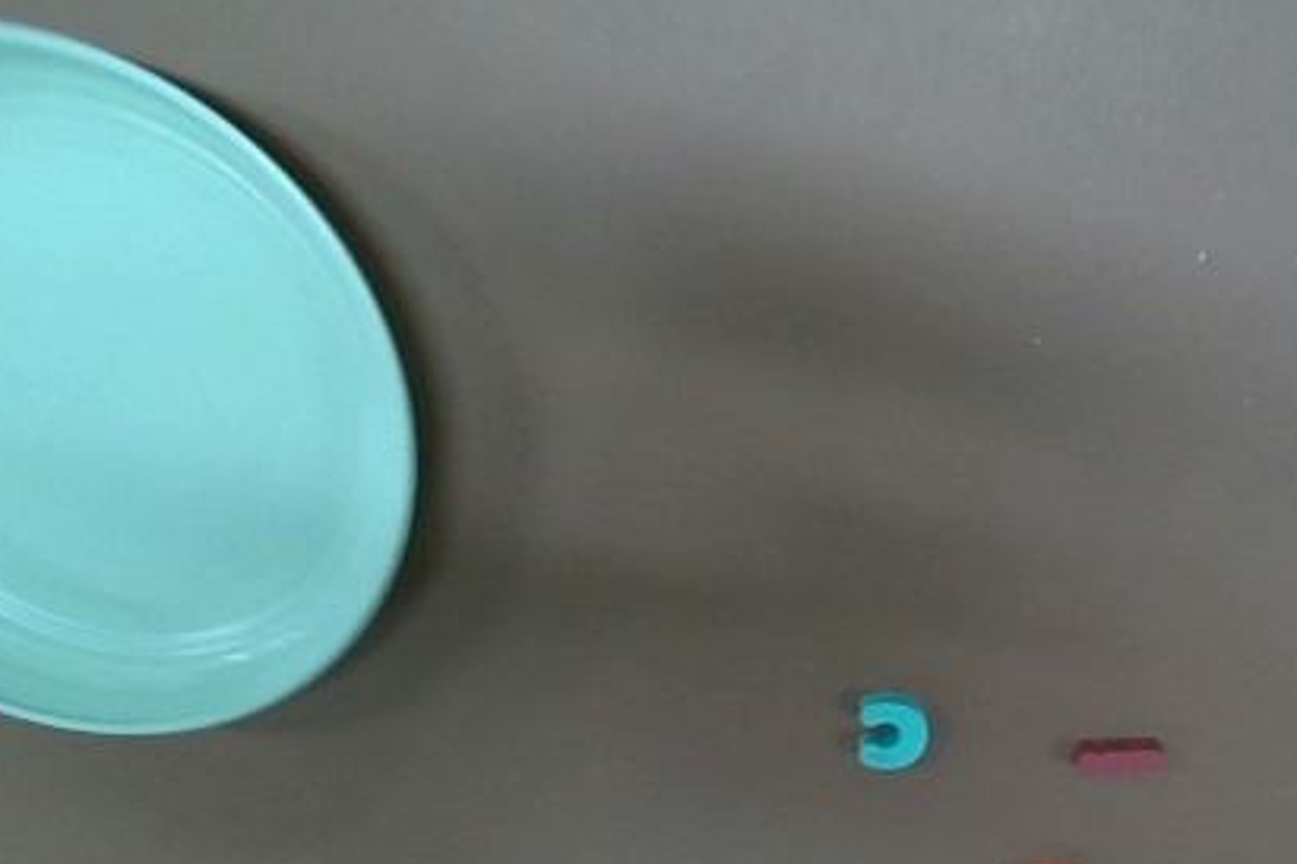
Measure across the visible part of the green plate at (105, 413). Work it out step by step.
True size ≈ 19.4 cm
Opposite edges: (107, 55), (107, 729)
Size in the image = 729 − 55 = 674 px
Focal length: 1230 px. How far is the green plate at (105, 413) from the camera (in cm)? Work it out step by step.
Distance = focal length × true size ÷ size in the image = 1230 × 19.4 ÷ 674 = 35.4 cm
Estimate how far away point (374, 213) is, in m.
0.334
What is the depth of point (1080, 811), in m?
0.403
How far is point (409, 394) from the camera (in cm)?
35.4
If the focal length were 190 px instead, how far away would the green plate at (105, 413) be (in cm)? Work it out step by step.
Distance = focal length × true size ÷ size in the image = 190 × 19.4 ÷ 674 = 5.5 cm
